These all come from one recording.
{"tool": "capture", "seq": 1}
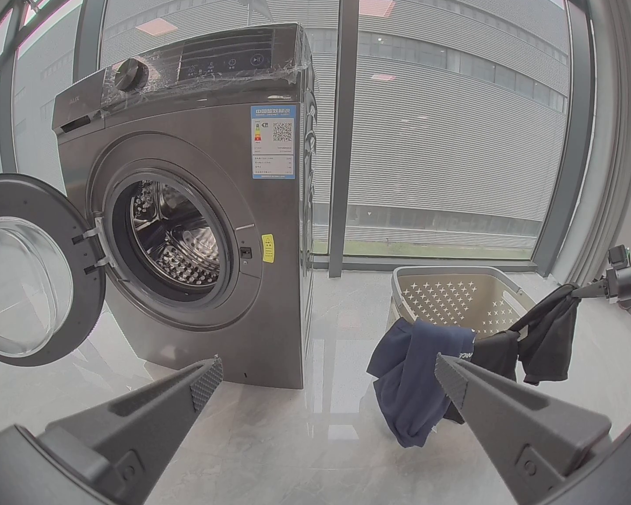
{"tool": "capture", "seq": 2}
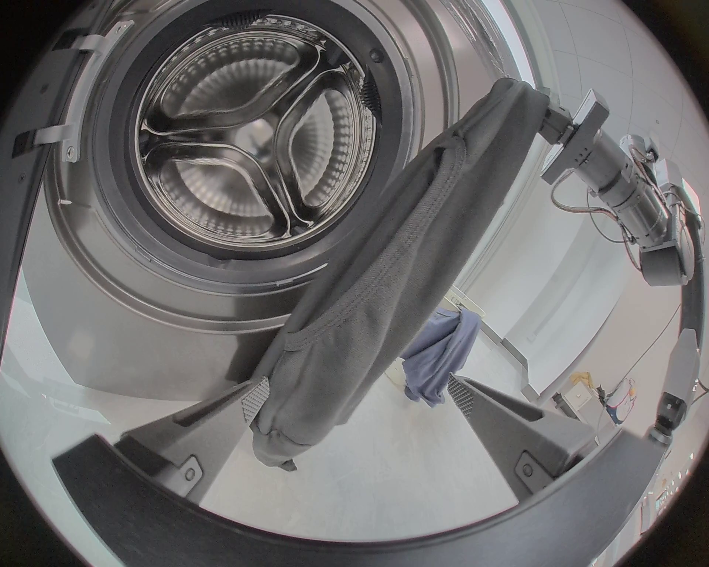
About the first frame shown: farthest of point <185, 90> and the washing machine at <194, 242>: The washing machine at <194, 242>.
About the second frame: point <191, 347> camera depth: 206 mm.
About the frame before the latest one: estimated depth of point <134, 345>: 606 mm.
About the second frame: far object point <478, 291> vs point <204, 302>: Point <478, 291>.
